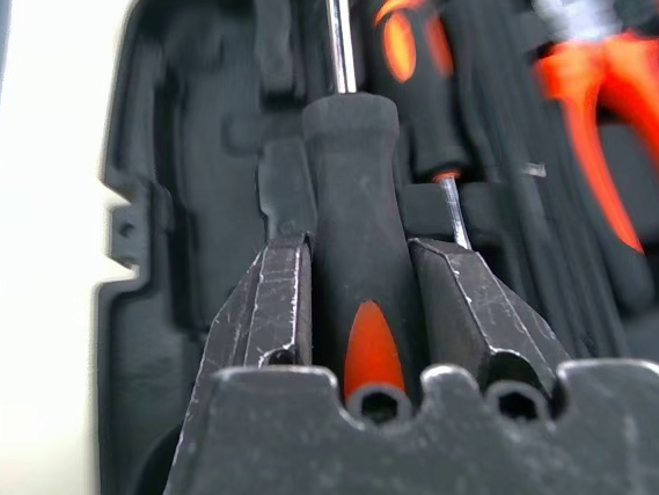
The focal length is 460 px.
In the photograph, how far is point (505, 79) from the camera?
154 mm

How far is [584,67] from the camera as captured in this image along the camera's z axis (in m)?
0.156

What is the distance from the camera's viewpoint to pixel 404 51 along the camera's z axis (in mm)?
163

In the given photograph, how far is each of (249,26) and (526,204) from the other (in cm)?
12.6

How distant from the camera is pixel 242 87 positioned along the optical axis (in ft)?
0.571

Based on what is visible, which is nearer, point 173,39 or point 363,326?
point 363,326

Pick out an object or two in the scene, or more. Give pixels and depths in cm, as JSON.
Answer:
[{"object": "screwdriver", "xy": [357, 297], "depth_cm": 8.7}]

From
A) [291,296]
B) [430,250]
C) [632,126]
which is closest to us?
[291,296]

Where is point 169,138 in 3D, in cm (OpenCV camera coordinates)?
(-5.7, -4.0, 16.4)

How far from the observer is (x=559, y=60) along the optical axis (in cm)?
15.7

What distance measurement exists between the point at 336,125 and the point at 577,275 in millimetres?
83

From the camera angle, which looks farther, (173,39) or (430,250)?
(173,39)

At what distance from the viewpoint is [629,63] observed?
0.157 m

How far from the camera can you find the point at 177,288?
0.476 feet

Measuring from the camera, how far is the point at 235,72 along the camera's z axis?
17.6 cm

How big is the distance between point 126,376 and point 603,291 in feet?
0.460

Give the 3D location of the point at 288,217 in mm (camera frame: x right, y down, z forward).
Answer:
(-10, -8, 116)
